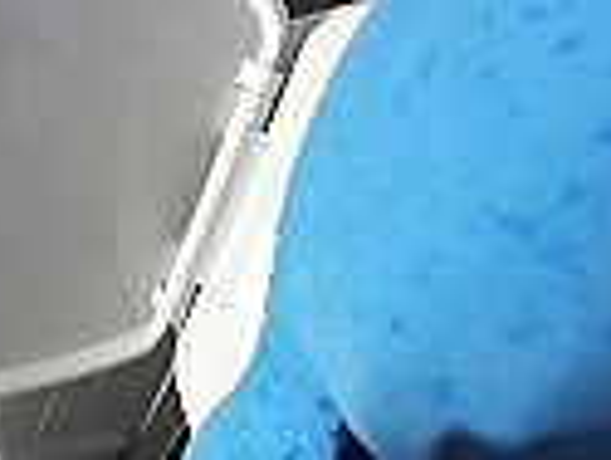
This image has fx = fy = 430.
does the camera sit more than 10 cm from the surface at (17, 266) yes
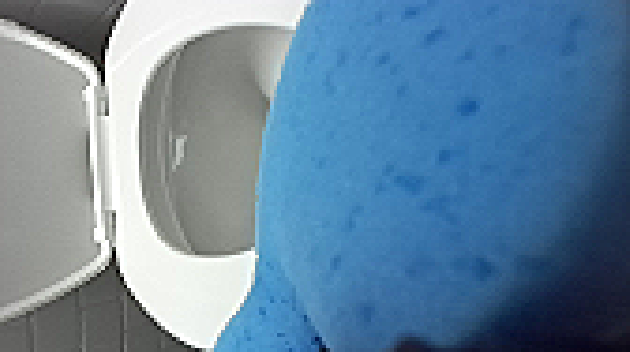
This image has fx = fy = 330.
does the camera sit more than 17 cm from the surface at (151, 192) yes
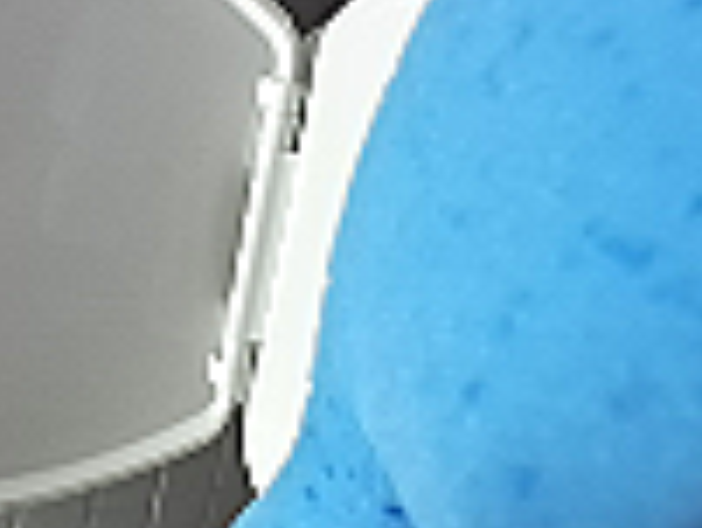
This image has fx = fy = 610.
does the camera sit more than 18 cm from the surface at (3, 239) yes
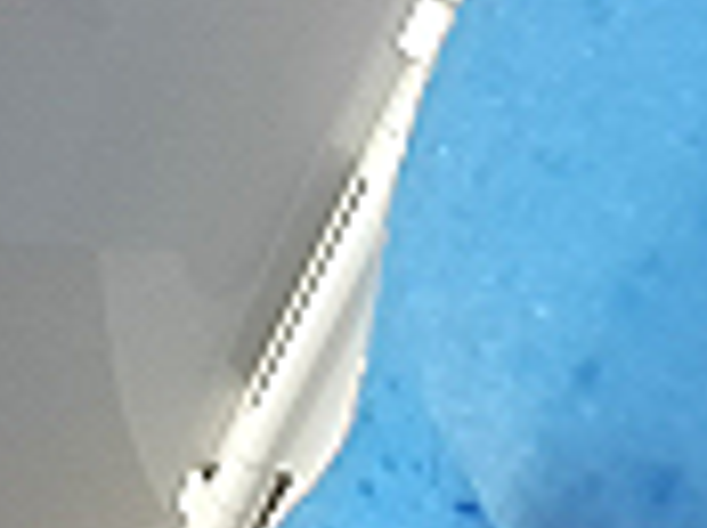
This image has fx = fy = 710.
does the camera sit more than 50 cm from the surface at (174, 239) no
